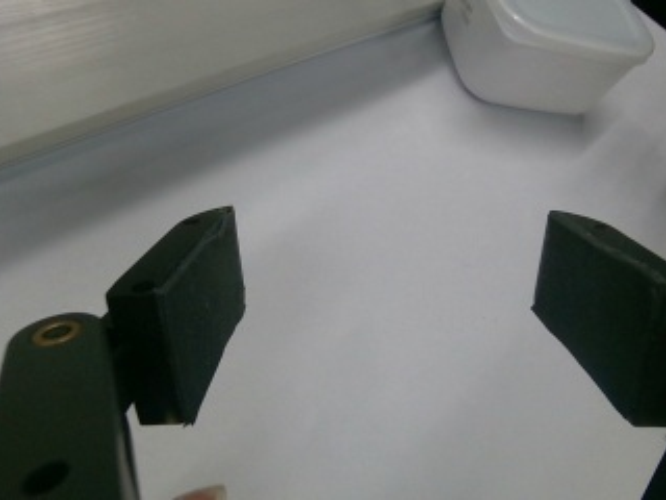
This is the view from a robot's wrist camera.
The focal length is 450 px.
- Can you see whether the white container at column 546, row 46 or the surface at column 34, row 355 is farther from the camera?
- The white container at column 546, row 46.
